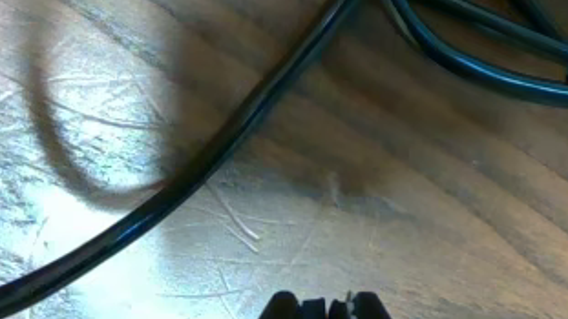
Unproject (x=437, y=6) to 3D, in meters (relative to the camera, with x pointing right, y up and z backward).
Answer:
(0.029, 0.029, -0.107)

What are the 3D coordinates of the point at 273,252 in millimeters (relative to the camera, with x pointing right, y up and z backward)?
(-2, -19, -124)

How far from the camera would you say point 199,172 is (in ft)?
0.375

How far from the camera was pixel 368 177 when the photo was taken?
0.119m

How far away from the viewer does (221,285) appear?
0.412 ft

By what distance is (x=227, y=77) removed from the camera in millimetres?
112

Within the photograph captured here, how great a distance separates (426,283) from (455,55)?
0.167 feet

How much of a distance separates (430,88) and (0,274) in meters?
0.092

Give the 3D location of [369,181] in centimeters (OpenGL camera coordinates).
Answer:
(1.7, -0.4, -12.0)

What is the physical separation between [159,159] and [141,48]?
0.071 ft

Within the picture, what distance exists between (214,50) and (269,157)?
23 mm

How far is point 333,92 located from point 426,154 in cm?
2.3

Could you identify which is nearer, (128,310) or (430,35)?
(430,35)

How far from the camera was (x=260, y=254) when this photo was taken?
0.406 feet

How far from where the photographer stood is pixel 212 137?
11.5 cm

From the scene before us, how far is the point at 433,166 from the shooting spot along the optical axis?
11.9 centimetres

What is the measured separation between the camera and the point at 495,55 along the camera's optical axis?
0.367 ft

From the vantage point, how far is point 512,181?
0.121 meters

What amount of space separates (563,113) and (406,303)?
0.170 ft
